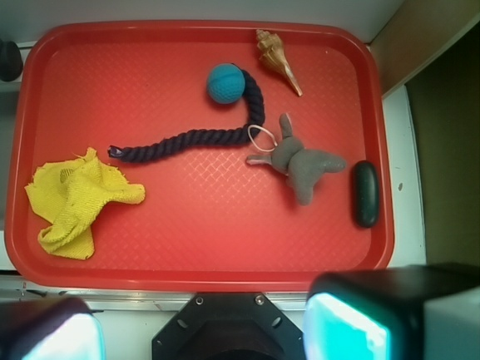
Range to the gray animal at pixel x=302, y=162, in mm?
About 258 millimeters from the camera.

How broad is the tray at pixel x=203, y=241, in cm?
I'd put it at 41.1 centimeters.

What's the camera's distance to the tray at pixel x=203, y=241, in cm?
I'd say 29.4 centimeters.

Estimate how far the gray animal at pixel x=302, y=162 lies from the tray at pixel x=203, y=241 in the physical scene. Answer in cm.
Estimated: 12.8 centimeters.

